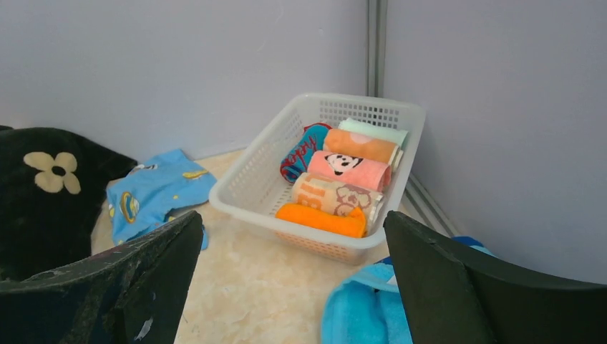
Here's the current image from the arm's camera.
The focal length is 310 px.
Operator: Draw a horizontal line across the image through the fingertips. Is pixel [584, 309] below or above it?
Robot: below
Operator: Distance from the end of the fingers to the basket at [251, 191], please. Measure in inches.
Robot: 15.0
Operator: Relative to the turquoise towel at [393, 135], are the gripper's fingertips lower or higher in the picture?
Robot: lower
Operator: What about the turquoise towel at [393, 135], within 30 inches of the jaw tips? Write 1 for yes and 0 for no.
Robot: 1
